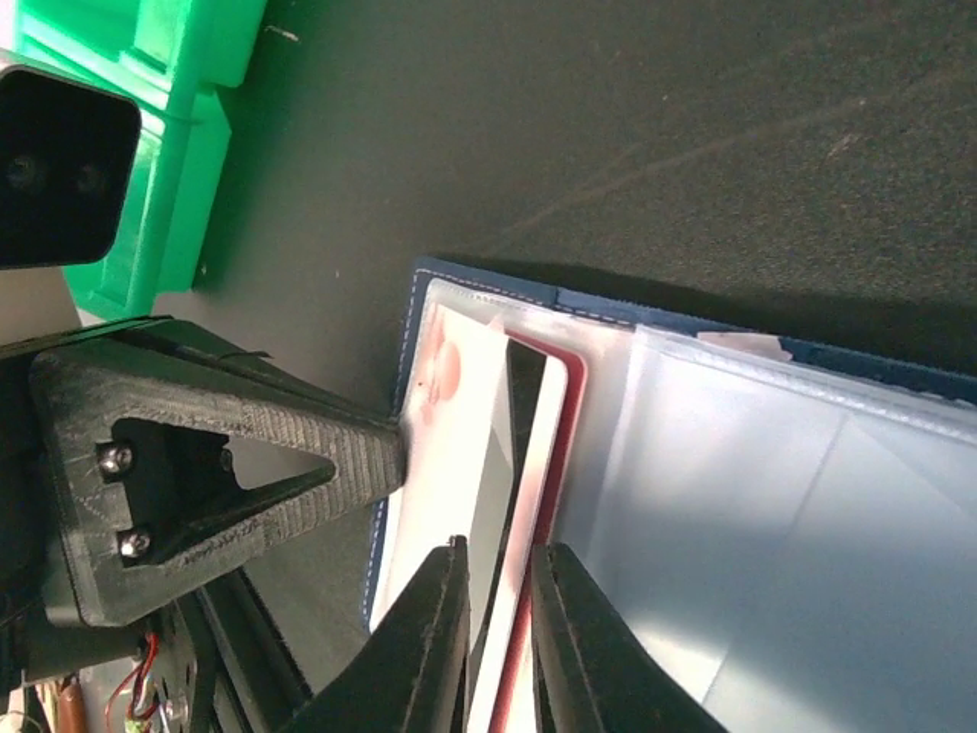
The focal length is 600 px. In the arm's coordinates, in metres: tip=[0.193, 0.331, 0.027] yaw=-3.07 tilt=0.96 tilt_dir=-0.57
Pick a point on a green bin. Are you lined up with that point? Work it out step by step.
Green bin: at (164, 54)
Where the gripper would land if lowered straight down: (577, 557)
Offset right in the image ≈ -0.168 m
Offset up in the image ≈ 0.159 m
Image right, in the arm's axes = (cos(yaw), sin(yaw)) = (cos(-3.07), sin(-3.07)) = (-0.997, -0.072)
Image up, in the arm's axes = (-sin(yaw), cos(yaw)) = (0.072, -0.997)
Move = offset right * image right + offset up * image up = -0.168 * (-0.997, -0.072) + 0.159 * (0.072, -0.997) = (0.179, -0.146) m
Goal = tip + move = (0.193, 0.331) + (0.179, -0.146) = (0.372, 0.185) m
Length of the move = sqrt(0.179^2 + (-0.146)^2) = 0.231 m
Lined up (within 0.02 m)? 0.231 >= 0.02, so no
